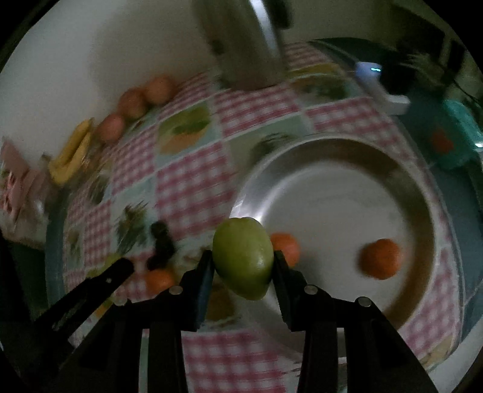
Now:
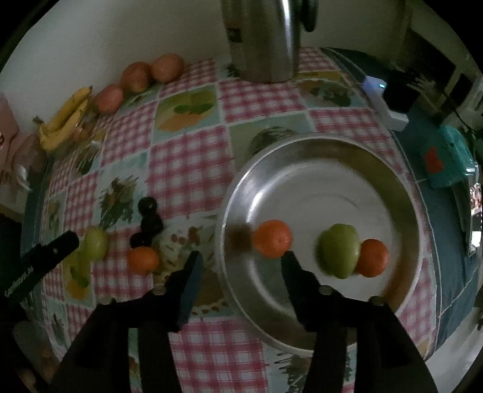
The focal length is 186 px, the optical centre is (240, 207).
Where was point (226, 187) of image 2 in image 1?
[230, 203]
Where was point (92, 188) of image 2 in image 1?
[107, 216]
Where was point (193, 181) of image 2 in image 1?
[199, 201]
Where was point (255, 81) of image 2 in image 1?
[247, 89]
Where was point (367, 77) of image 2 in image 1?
[359, 63]
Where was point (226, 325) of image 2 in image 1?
[242, 337]
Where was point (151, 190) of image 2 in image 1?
[161, 213]
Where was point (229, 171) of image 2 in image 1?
[232, 187]
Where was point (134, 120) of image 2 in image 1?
[137, 147]
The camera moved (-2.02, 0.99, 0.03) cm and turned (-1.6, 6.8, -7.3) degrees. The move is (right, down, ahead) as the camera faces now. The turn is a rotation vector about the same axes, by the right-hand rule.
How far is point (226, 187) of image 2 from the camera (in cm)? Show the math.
Match in image 1: (230, 203)
Lens distortion: small
Without the rotation = (230, 203) rotated by (1.6, -6.8, 7.3) degrees = (209, 195)
Disparity in x = 209 - 226 = -17 px
Pixels from centre = 209 - 240 = -31 px
Depth = (focal length * move right - pixels from centre * move ahead) / disparity = (186 * (-2.02) - (-31) * 0.03) / (-17) = (-375.72 - (-0.93)) / (-17) = -374.79 / (-17) = 22.0 cm
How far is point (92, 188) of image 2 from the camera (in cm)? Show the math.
Match in image 1: (107, 216)
Lens distortion: too large to triangulate
Depth ≈ 25.9 cm
